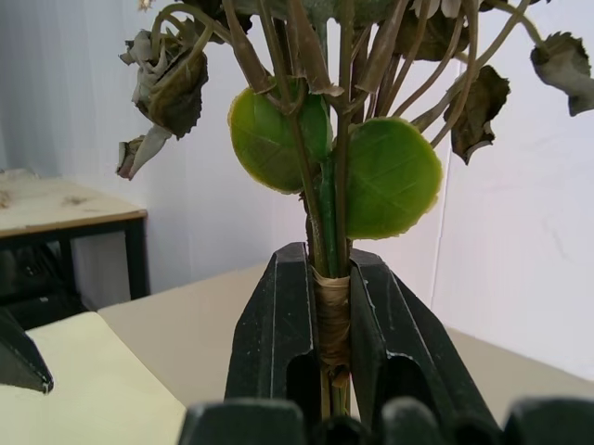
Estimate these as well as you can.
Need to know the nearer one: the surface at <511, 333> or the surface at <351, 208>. The surface at <351, 208>.
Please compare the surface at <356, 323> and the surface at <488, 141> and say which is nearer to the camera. The nearer one is the surface at <356, 323>.
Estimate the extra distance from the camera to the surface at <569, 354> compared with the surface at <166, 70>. Looks like 14.8 inches.
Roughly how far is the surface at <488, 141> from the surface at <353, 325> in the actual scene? Around 2.6 inches.
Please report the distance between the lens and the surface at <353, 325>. 3.1 inches from the camera.
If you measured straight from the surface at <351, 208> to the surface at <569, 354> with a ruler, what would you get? About 21.6 inches.
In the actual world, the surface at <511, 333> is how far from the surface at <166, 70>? Roughly 22.6 inches.
